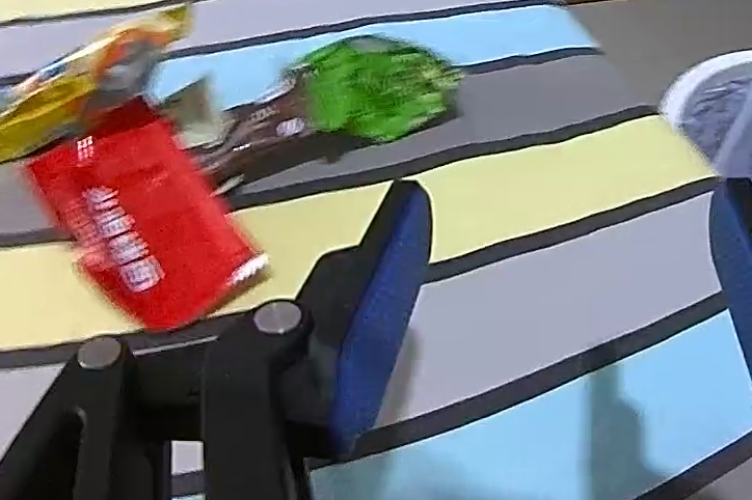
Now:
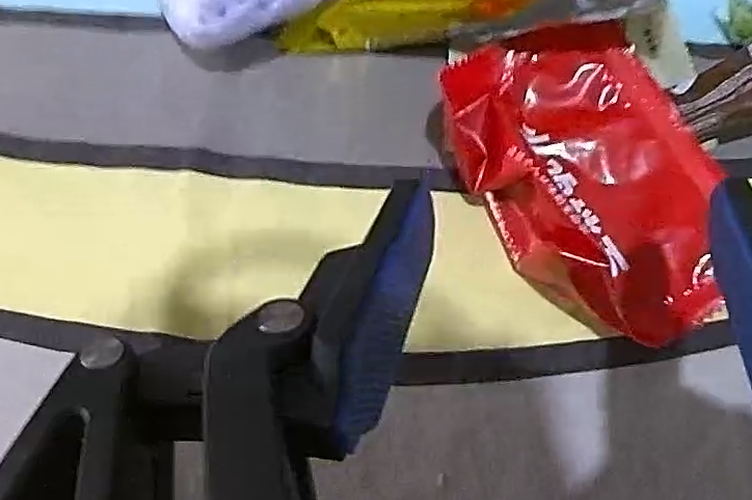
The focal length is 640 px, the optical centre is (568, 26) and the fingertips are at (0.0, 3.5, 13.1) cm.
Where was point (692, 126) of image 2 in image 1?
[204, 169]
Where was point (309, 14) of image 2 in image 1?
out of view
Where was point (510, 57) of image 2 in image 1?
[82, 144]
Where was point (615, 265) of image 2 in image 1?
[147, 278]
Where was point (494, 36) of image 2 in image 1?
[84, 130]
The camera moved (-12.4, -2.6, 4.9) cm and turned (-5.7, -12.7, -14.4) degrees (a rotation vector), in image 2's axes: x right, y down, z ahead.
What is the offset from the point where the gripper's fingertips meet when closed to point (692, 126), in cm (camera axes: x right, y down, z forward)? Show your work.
In image 1: (204, 169)
Lens distortion: too large to triangulate
Depth ≈ 17.8 cm
Right of the camera = (x − centre x) × depth / focal length = (692 − 568) × 17.8 / 640 = 3.4 cm
Down from the camera = (y − centre y) × depth / focal length = (126 − 26) × 17.8 / 640 = 2.8 cm
From the fingertips = (right, down, depth) − fingertips = (3.4, 2.8, 17.8) − (0.0, 3.5, 13.1) = (3.4, -0.7, 4.7) cm
Would closing now pinch that exact spot? no
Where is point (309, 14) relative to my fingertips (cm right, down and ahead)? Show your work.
In image 1: out of view, so can't triangulate
Depth ≈ 17.5 cm
Right of the camera ≈ -7.5 cm
Down from the camera ≈ -0.4 cm
From the fingertips = (right, down, depth) − fingertips = (-7.5, -0.4, 17.5) − (0.0, 3.5, 13.1) = (-7.5, -3.9, 4.4) cm
Would closing now pinch that exact spot? no
